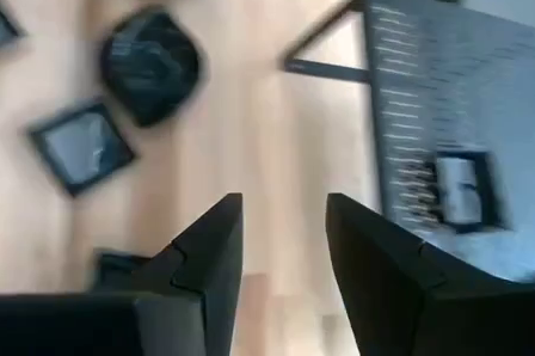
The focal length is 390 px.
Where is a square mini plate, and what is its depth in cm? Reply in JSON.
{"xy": [82, 147], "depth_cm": 29.9}
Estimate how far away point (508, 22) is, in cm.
34.8
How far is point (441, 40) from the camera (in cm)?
30.1
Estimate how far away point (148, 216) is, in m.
0.32
